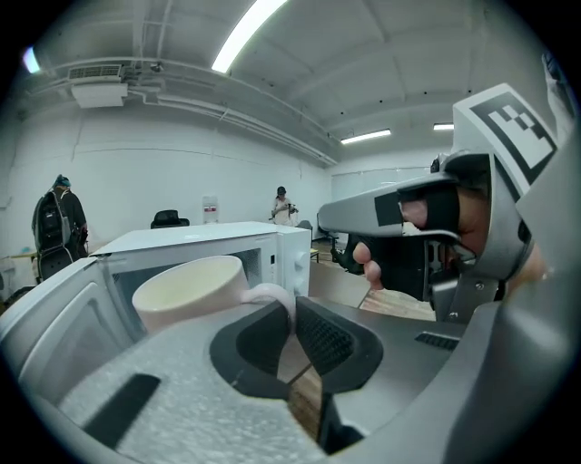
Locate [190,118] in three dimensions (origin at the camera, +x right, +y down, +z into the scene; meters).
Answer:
(-1.805, -2.025, 1.726)

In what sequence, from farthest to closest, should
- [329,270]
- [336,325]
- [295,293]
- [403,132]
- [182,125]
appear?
[403,132], [182,125], [329,270], [295,293], [336,325]

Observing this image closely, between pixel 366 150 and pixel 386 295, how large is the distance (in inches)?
161.71

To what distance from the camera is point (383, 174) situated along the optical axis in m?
3.380

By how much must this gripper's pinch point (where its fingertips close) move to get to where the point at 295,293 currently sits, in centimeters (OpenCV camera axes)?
(0.6, 11.8, 24.2)

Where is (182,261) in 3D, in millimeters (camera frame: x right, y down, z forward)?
(-173, 51, 186)

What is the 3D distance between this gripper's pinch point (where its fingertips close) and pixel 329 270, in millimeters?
652

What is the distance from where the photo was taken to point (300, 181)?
3823 millimetres

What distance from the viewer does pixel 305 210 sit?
4.081 metres

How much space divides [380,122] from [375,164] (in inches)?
47.83

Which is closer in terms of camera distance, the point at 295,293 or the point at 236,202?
the point at 295,293

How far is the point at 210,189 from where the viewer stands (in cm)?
223.0

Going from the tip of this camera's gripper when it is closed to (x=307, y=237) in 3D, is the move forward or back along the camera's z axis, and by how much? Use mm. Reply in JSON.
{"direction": "forward", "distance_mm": 251}

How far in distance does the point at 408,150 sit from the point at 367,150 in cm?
124.0

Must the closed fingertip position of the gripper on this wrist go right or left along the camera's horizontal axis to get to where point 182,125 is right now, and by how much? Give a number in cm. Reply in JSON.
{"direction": "left", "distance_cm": 190.0}

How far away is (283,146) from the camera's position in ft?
10.746

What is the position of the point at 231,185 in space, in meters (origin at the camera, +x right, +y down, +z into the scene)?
(-1.157, -0.878, 2.489)

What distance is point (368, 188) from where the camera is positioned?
3.757 metres

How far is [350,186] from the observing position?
163.11 inches

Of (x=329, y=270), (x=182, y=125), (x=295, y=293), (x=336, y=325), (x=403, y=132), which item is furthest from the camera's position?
(x=403, y=132)

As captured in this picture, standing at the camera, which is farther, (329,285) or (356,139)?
(356,139)

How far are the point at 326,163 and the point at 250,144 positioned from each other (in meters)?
2.974

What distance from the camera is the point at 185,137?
1.769 metres

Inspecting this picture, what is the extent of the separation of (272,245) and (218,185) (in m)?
2.543

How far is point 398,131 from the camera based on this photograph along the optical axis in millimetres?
2799

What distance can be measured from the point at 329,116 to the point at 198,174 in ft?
11.759

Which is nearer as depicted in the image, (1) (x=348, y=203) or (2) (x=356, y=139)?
(1) (x=348, y=203)
